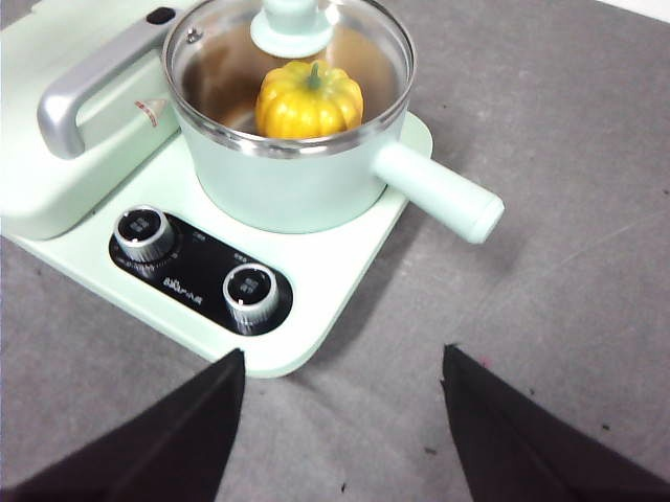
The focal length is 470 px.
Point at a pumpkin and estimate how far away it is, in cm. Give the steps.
Location: (309, 99)
Opposite edges: (255, 103), (362, 95)
Apparent size = √((362 - 255)² + (103 - 95)²) = 107 px
Real size ≈ 7.8 cm
Distance from the camera = focal length × real size / apparent size = 470 × 7.8 / 107 = 34.3 cm
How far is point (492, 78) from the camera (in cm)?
52.3
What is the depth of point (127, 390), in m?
0.33
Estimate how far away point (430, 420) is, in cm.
32.6
